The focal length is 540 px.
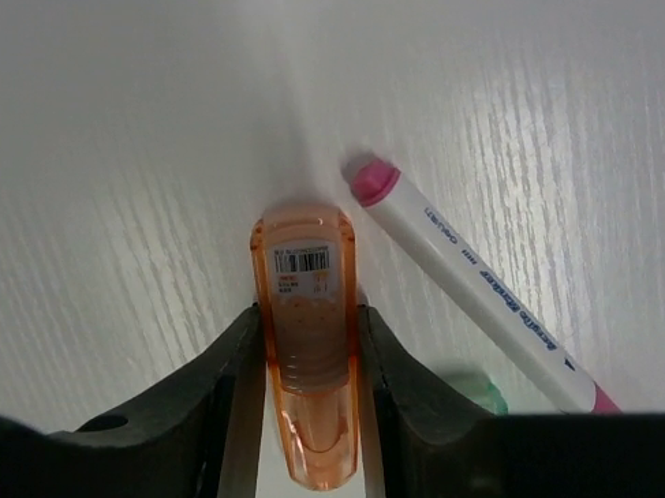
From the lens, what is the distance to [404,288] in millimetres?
148

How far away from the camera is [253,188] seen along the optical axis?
0.454 feet

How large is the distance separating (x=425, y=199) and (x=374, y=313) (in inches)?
1.23

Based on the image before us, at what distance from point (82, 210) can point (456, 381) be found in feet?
0.371

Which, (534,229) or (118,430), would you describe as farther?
(534,229)

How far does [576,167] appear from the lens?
138mm

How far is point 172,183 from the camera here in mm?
138

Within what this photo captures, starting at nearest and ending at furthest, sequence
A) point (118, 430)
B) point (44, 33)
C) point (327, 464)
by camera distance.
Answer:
point (118, 430) < point (44, 33) < point (327, 464)

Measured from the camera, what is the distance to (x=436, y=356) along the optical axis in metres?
0.155

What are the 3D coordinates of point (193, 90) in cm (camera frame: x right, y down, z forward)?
(-3.4, -3.8, 13.0)

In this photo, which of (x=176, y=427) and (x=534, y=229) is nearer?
(x=176, y=427)

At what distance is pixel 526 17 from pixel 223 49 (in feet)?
0.236

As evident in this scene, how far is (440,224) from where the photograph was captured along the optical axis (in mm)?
140

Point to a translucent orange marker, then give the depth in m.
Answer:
(306, 325), 0.134 m

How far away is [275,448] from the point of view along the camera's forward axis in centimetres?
16.3

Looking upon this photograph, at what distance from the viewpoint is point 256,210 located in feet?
0.460

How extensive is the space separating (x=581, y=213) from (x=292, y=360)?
0.085 meters

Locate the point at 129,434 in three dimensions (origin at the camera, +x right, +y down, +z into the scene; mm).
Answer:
(-25, 23, 66)
